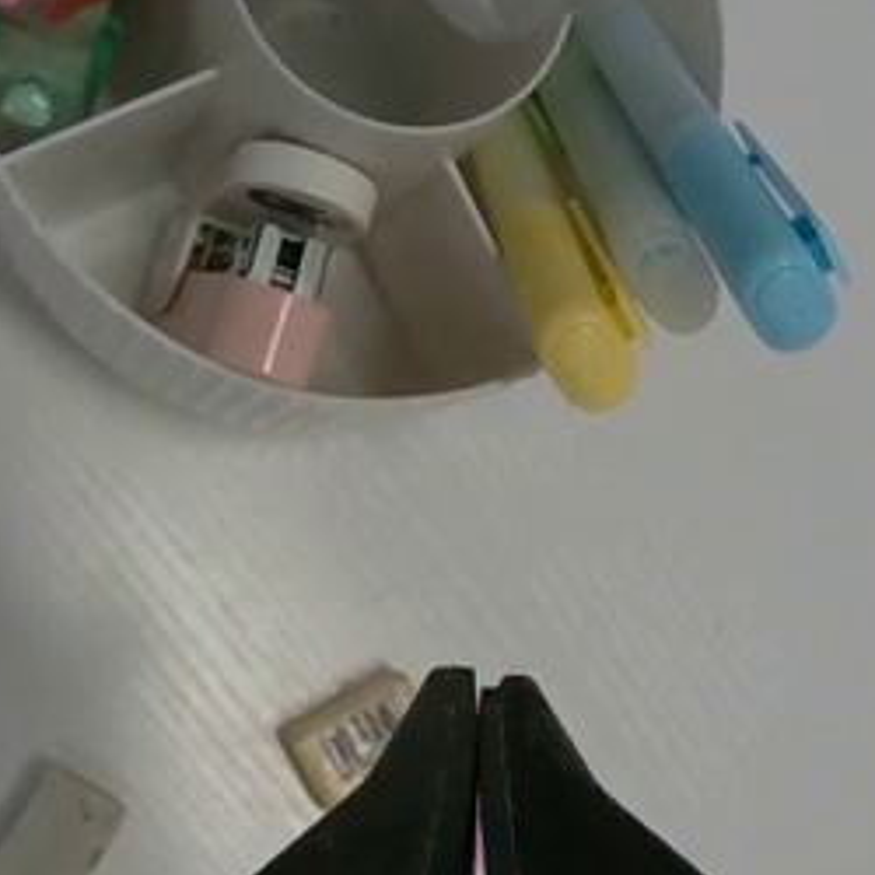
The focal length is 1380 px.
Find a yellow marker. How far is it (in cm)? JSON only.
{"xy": [589, 330], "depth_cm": 23.4}
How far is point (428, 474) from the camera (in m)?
0.350
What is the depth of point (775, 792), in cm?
38.0
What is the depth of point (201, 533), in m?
0.330
